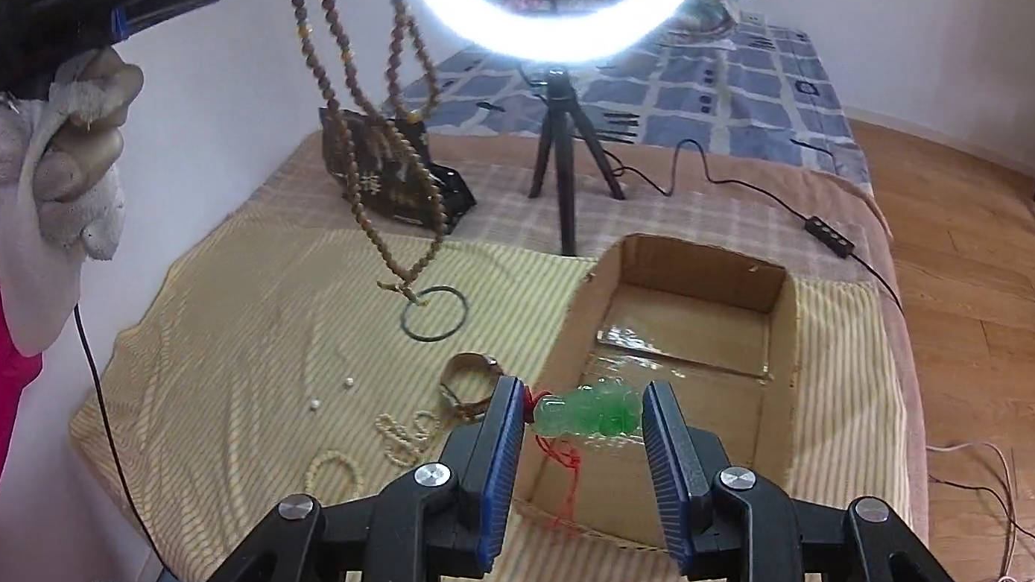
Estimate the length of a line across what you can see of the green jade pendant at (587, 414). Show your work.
Real size: about 1.4 cm
Opposite edges: (587, 384), (587, 437)
Size in pixels = 437 - 384 = 53 px
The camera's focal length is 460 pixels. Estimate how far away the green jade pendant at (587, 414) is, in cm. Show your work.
Depth = focal length * real size / size in pixels = 460 * 1.4 / 53 = 12.2 cm
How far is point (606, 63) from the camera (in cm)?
99.4
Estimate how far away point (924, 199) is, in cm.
109.3
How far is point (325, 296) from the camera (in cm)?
47.3
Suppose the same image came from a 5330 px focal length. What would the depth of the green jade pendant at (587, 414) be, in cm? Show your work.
Depth = focal length * real size / size in pixels = 5330 * 1.4 / 53 = 140.8 cm
